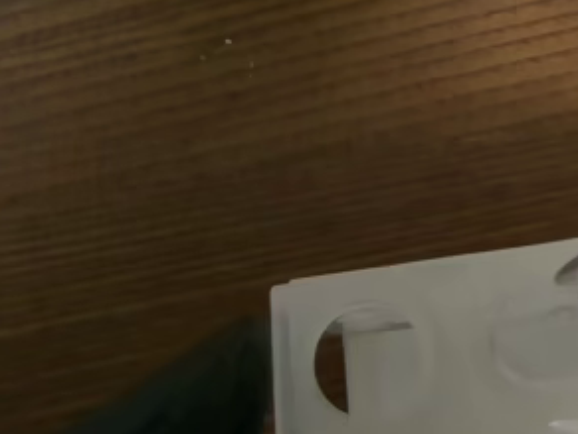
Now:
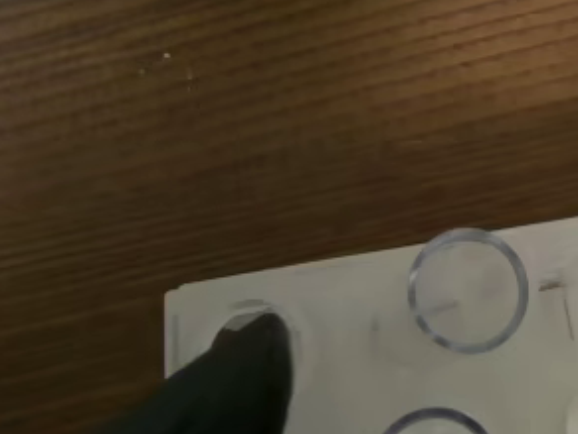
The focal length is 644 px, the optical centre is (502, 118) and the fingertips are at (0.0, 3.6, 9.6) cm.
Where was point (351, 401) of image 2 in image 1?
[477, 414]
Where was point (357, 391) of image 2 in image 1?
[482, 404]
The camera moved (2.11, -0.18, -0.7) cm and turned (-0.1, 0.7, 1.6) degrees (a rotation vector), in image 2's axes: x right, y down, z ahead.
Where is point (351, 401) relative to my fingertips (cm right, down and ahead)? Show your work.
Same point in image 1: (477, 414)
Lens distortion: small
Corrected for the turn = (477, 414) rotated by (0.1, -0.7, -1.6) degrees = (477, 413)
Parallax in x = 477 - 351 = 126 px
Pixels from centre = 477 - 502 = -25 px
Depth = (focal length · move right - pixels from centre · move ahead) / parallax = (644 · 2.11 - (-25) · (-0.7)) / 126 = (1358.84 - 17.5) / 126 = 1341.34 / 126 = 10.6 cm
Right of the camera = (x - centre x) · depth / focal length = (351 - 502) · 10.6 / 644 = -2.5 cm
Down from the camera = (y - centre y) · depth / focal length = (401 - 118) · 10.6 / 644 = 4.7 cm
Offset = (right, down, depth) - fingertips = (-2.5, 4.7, 10.6) - (0.0, 3.6, 9.6) = (-2.5, 1.1, 1.0) cm
Between the fingers? maybe
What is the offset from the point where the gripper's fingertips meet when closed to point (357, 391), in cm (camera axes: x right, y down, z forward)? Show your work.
Same point in image 1: (482, 404)
Lens distortion: small
Corrected for the turn = (482, 404) rotated by (0.1, -0.7, -1.6) degrees = (482, 403)
Parallax in x = 482 - 357 = 125 px
Pixels from centre = 482 - 502 = -20 px
Depth = (focal length · move right - pixels from centre · move ahead) / parallax = (644 · 2.11 - (-20) · (-0.7)) / 125 = (1358.84 - 14) / 125 = 1344.84 / 125 = 10.8 cm
Right of the camera = (x - centre x) · depth / focal length = (357 - 502) · 10.8 / 644 = -2.4 cm
Down from the camera = (y - centre y) · depth / focal length = (391 - 118) · 10.8 / 644 = 4.6 cm
Offset = (right, down, depth) - fingertips = (-2.4, 4.6, 10.8) - (0.0, 3.6, 9.6) = (-2.4, 1.0, 1.2) cm
Between the fingers? maybe
